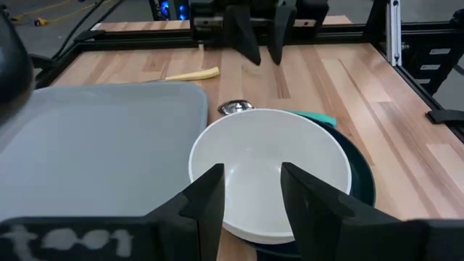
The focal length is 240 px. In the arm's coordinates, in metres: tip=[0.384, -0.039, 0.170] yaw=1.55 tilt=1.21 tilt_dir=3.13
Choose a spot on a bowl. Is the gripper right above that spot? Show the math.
Bowl: at (270, 172)
Spot straight below the gripper: below the image
Gap right in the image ≈ 0.031 m
Gap up in the image ≈ 0.118 m
Image right, in the arm's axes = (cos(yaw), sin(yaw)) = (cos(1.55), sin(1.55)) = (0.021, 1.000)
Image up, in the arm's axes = (-sin(yaw), cos(yaw)) = (-1.000, 0.021)
Move = gap right * image right + gap up * image up = 0.031 * (0.021, 1.000) + 0.118 * (-1.000, 0.021) = (-0.117, 0.033) m
New position = tip + move = (0.384, -0.039) + (-0.117, 0.033) = (0.267, -0.006) m
Length of the move = sqrt((-0.117)^2 + 0.033^2) = 0.122 m
Lined up (within 0.02 m)? 0.122 >= 0.02, so no
